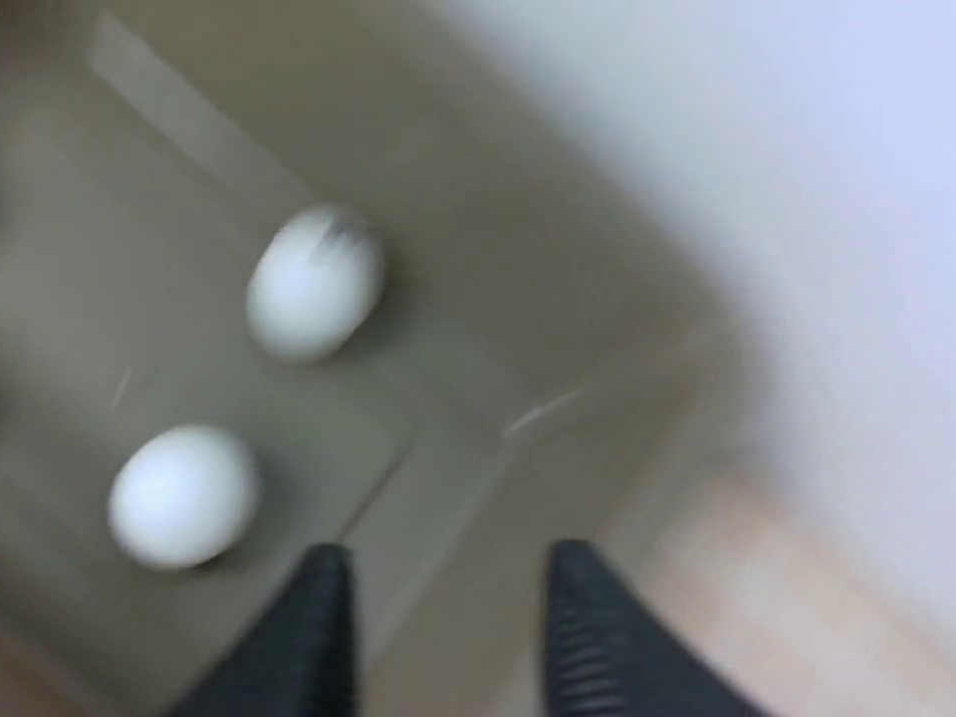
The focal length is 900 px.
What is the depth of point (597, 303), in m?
0.303
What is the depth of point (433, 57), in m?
0.268
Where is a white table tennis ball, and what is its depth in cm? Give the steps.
Position in the image: (186, 486)
Edge pixels: (119, 546), (248, 449)
Size in pixels = √((248 − 119)² + (546 − 449)²) = 161 px
True size ≈ 4.9 cm
Depth = focal length × true size ÷ size in pixels = 900 × 4.9 ÷ 161 = 27.4 cm
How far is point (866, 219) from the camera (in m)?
0.260
